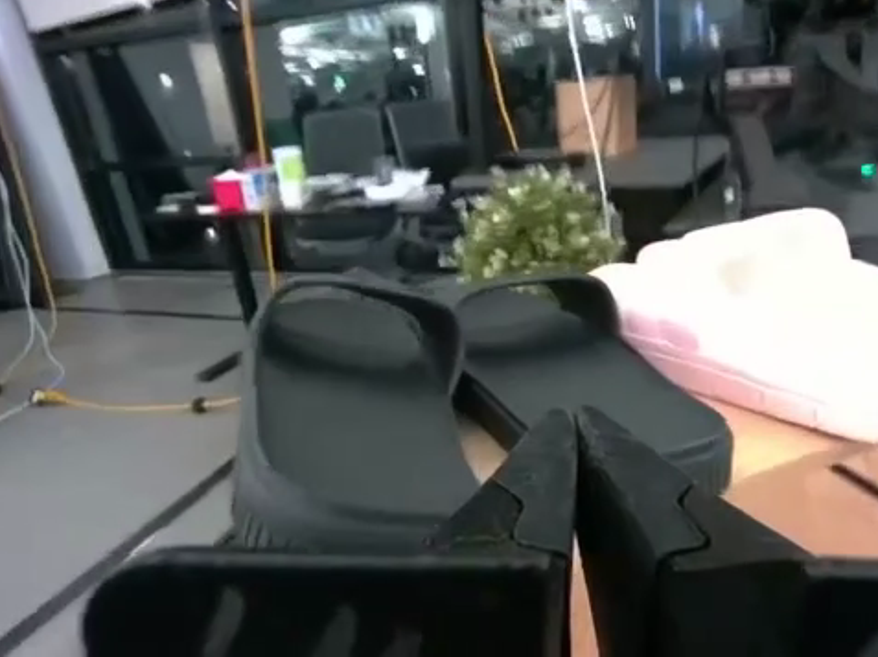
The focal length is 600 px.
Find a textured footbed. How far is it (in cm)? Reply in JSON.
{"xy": [358, 429], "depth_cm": 20.9}
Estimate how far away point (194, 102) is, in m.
3.964
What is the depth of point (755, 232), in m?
0.380
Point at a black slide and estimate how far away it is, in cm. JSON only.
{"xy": [354, 475], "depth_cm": 17.3}
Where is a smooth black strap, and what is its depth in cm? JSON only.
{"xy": [440, 337], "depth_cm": 29.1}
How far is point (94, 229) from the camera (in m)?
4.398
